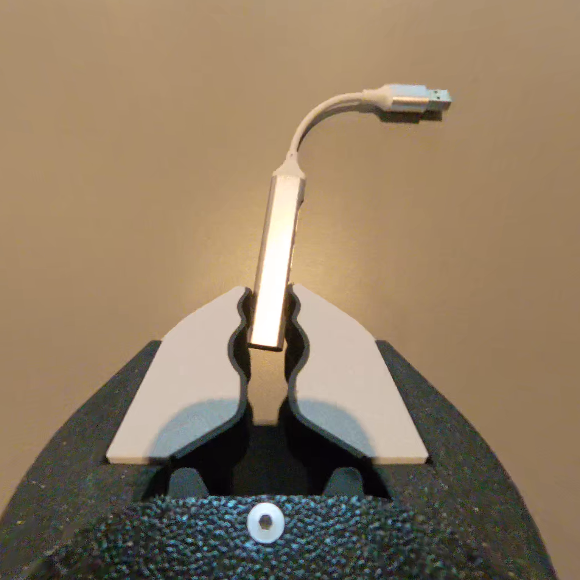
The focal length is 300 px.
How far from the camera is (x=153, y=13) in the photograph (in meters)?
0.183

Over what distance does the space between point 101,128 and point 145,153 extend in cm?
2.8

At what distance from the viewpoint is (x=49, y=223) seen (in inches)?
5.77

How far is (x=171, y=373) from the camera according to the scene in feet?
0.255

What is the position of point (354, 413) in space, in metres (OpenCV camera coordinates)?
(0.014, 0.029, 0.070)

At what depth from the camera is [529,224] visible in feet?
0.537

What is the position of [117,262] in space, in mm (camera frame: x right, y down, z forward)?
(-85, -13, 144)

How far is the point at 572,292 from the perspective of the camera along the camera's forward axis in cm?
15.6

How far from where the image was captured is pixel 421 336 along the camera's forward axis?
145 millimetres

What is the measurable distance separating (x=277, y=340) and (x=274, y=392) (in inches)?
0.95

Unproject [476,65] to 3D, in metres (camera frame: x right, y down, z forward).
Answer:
(0.099, -0.120, 0.186)

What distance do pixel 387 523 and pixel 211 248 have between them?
0.129m

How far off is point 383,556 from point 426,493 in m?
0.017

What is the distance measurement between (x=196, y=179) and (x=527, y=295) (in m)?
0.171

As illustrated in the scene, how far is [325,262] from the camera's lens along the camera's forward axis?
0.497 ft

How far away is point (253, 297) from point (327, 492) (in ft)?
0.321

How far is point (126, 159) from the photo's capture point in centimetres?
15.9

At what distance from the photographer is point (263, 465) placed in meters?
0.125
